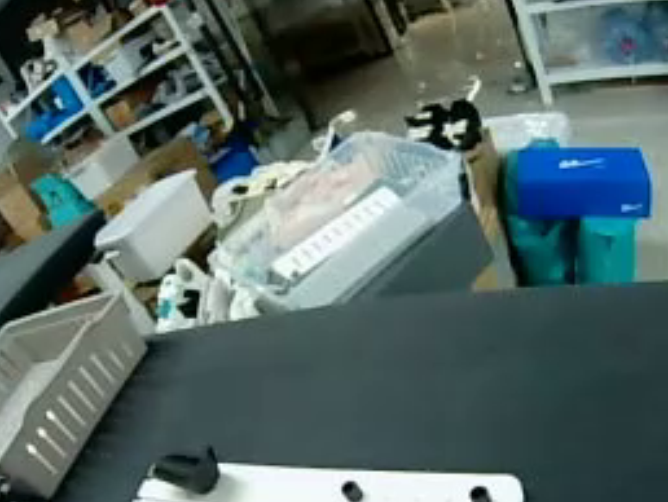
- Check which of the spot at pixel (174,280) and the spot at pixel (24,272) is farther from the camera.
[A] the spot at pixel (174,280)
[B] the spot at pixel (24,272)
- B
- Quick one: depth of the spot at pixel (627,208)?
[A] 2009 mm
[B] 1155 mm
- B
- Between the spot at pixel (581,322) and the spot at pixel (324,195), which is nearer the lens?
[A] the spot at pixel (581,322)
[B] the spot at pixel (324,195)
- A
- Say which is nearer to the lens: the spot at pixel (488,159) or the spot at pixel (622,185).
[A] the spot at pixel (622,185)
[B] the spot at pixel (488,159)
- A
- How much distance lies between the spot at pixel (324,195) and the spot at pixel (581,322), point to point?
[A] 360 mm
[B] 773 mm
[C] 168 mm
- B
